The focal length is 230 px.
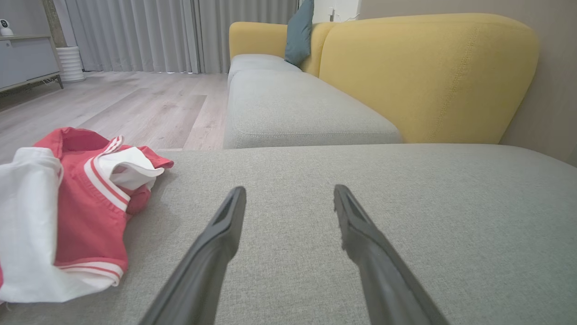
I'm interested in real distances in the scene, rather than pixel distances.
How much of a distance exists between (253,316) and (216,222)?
0.140 metres

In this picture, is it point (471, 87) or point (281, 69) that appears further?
point (281, 69)

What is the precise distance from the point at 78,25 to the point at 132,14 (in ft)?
2.369

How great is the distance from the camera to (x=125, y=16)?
9.684ft

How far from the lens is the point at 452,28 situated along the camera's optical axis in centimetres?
62.8

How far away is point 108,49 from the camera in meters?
3.070

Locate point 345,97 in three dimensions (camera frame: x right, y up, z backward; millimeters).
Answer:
(248, 283, -995)

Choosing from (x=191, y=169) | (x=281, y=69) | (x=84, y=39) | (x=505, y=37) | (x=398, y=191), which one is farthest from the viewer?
(x=84, y=39)

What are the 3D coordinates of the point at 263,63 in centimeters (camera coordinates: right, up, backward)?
(-20.1, 79.0, -182.5)

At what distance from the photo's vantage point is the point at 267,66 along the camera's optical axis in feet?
5.581

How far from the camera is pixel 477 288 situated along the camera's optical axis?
0.206m

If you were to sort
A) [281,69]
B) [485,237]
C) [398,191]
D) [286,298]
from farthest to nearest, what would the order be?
[281,69], [398,191], [485,237], [286,298]

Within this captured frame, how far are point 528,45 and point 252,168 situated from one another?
0.822m

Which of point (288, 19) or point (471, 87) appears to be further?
point (288, 19)

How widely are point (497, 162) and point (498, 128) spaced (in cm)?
36.7

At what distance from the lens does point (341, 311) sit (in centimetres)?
18.4

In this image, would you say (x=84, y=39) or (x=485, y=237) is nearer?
(x=485, y=237)

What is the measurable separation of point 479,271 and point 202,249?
0.935 ft

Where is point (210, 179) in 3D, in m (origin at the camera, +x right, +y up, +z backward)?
(-0.119, -0.026, -0.342)

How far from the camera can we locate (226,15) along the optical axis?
3.204 metres

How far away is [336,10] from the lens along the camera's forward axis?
81.06 inches

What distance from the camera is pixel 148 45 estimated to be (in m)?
3.156

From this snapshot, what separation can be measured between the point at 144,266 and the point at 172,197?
0.353 ft
